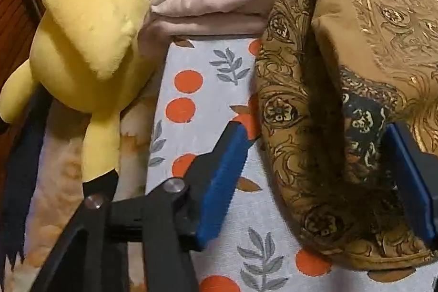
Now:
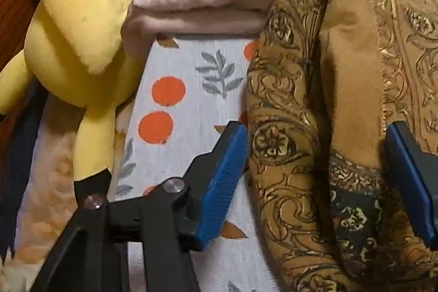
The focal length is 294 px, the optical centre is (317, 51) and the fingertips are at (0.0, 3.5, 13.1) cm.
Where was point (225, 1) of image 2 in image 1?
[232, 7]
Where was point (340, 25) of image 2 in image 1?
[327, 13]
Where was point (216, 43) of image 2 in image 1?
[224, 42]
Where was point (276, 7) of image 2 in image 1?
[275, 10]
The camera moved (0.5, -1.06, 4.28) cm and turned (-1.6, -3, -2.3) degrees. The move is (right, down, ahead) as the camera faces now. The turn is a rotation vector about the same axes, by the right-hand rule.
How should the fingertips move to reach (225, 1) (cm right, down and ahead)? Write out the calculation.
Match in image 1: (232, 7)
Lens distortion: small
With the camera's turn undone = (232, 7) rotated by (1.6, 3, 2.3) degrees = (250, -4)
Parallax in x = 250 − 225 = 25 px
Pixels from centre = 250 − 317 = -67 px
Depth = (focal length × move right − pixels from centre × move ahead) ÷ parallax = (294 × 0.5 − (-67) × 4.28) ÷ 25 = (147 − (-286.76)) ÷ 25 = 433.76 ÷ 25 = 17.4 cm
Right of the camera ≈ -5.7 cm
Down from the camera ≈ -3.1 cm
From the fingertips = (right, down, depth) − fingertips = (-5.7, -3.1, 17.4) − (0.0, 3.5, 13.1) = (-5.7, -6.6, 4.3) cm
Would closing now pinch that exact spot? no
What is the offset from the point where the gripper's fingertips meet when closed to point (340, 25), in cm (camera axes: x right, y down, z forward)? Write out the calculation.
Match in image 1: (327, 13)
Lens distortion: too large to triangulate
Estimated depth ≈ 14.0 cm
Right of the camera = (x − centre x) × depth ÷ focal length = (340 − 317) × 14.0 ÷ 294 = 1.1 cm
Down from the camera = (y − centre y) × depth ÷ focal length = (25 − 51) × 14.0 ÷ 294 = -1.2 cm
From the fingertips = (right, down, depth) − fingertips = (1.1, -1.2, 14.0) − (0.0, 3.5, 13.1) = (1.1, -4.7, 0.9) cm
Would closing now pinch that exact spot? no
